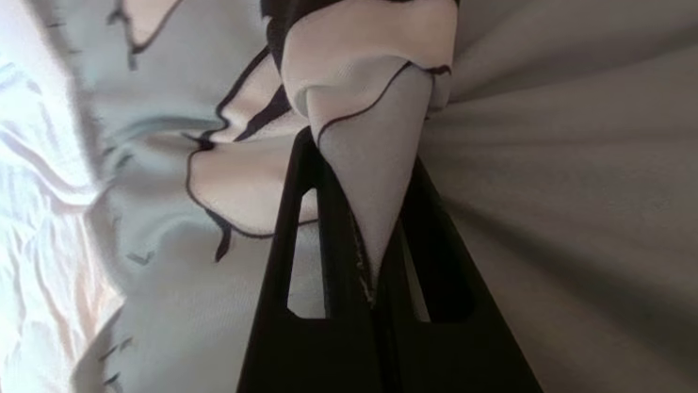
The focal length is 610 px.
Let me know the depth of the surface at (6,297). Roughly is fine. 101 centimetres.
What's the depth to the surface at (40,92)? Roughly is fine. 92 centimetres.
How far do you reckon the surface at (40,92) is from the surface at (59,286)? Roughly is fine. 30 centimetres.
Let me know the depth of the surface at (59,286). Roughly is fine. 92 centimetres.
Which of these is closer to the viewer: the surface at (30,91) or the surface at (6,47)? The surface at (6,47).
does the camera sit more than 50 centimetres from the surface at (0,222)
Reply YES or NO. YES.
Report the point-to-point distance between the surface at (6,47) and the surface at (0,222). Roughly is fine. 36 centimetres.
